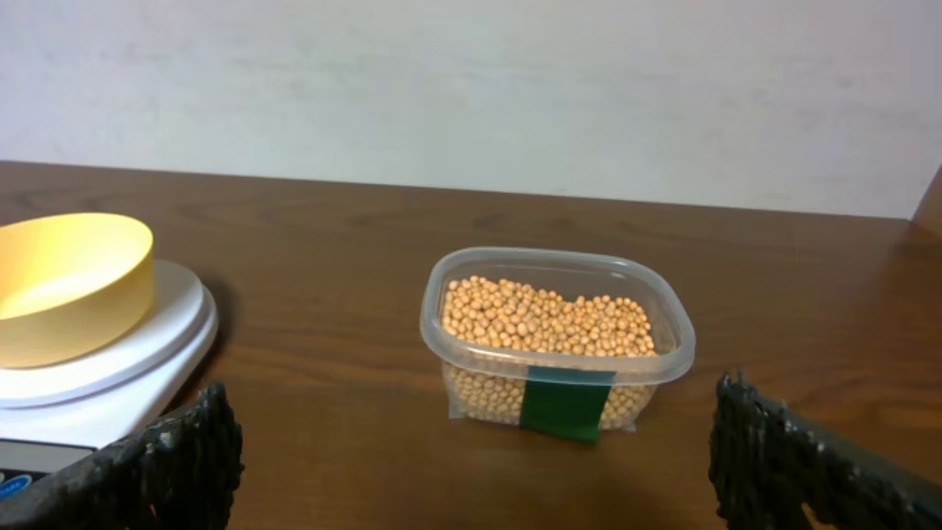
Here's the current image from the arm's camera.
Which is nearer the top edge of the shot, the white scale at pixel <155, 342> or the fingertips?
the white scale at pixel <155, 342>
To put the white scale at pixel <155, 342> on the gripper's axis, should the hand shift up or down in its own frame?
down
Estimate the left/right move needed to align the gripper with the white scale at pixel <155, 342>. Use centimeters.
left 19.6
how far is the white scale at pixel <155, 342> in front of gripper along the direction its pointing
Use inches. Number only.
6.9
